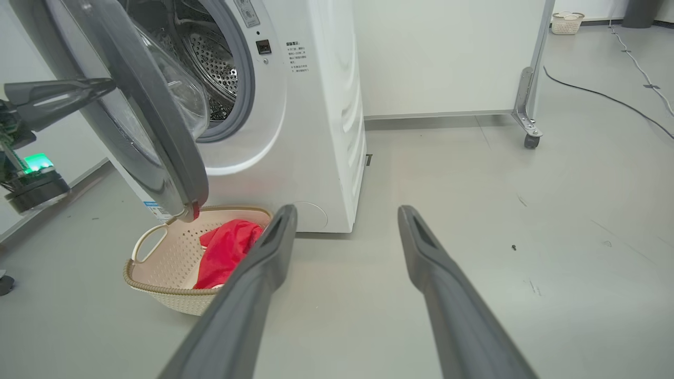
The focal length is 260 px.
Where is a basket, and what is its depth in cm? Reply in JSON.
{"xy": [174, 252], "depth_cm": 61.0}
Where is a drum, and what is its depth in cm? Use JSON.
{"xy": [210, 58], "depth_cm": 72.6}
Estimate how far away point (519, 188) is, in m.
0.713
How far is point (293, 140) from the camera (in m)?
0.493
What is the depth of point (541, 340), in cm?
41.9
